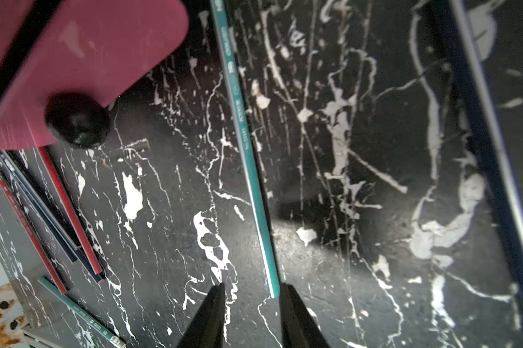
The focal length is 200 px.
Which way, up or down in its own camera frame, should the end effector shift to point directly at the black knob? up
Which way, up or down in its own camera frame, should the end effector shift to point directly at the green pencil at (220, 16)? up
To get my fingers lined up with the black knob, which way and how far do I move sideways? 10.1 centimetres to the left
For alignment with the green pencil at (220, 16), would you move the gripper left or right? left
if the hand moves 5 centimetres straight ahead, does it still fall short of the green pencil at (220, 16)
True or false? true
